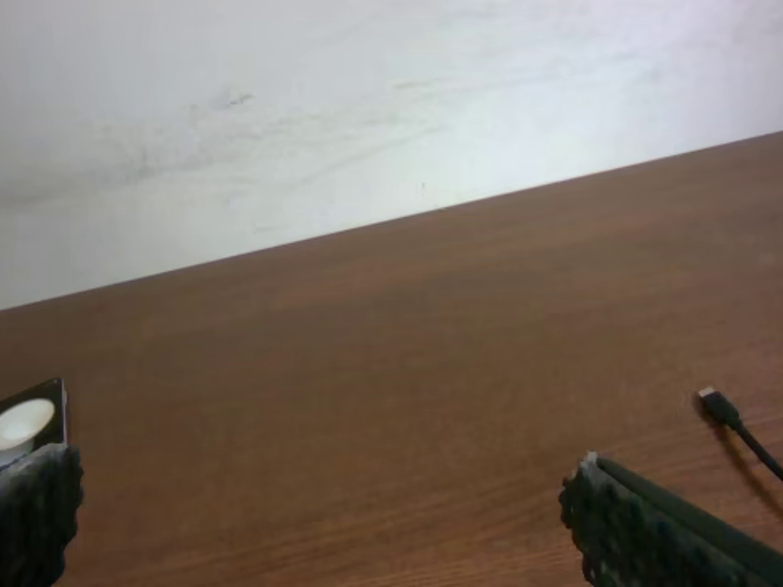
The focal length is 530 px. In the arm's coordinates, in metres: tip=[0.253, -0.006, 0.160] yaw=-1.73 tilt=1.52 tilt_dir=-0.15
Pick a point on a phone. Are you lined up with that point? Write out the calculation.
Phone: pixel (20, 423)
Where the gripper would land if it went straight down: below the picture
Offset right in the picture ~ -0.296 m
Offset up in the picture ~ 0.252 m
Picture right, in the arm's axes = (cos(yaw), sin(yaw)) = (cos(-1.73), sin(-1.73)) = (-0.159, -0.987)
Picture up, in the arm's axes = (-sin(yaw), cos(yaw)) = (0.987, -0.159)
Move = offset right * picture right + offset up * picture up = -0.296 * (-0.159, -0.987) + 0.252 * (0.987, -0.159) = (0.296, 0.252) m
Target = tip + move = (0.253, -0.006) + (0.296, 0.252) = (0.549, 0.246) m
Distance to move = sqrt(0.296**2 + 0.252**2) = 0.389 m
Lined up (within 0.02 m)? 0.389 >= 0.02, so no
